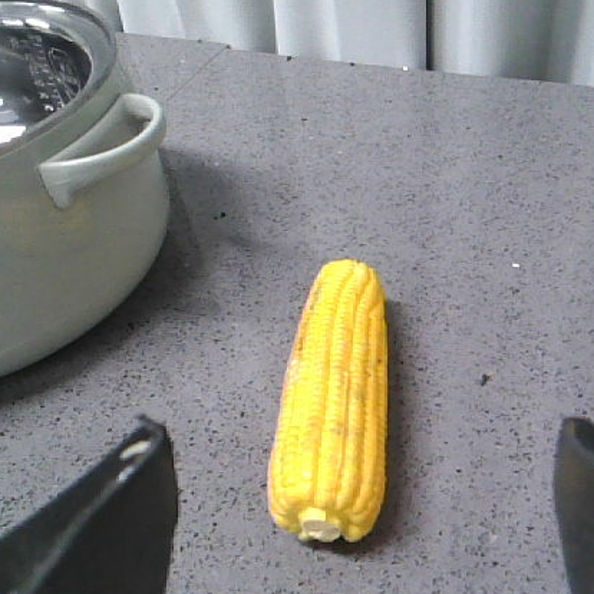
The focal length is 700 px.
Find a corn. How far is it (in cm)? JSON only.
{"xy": [326, 471], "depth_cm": 28.4}
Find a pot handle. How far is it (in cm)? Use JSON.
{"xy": [78, 164], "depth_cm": 32.4}
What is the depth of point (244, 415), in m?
0.36
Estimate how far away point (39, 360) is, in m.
0.40
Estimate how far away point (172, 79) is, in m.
0.66
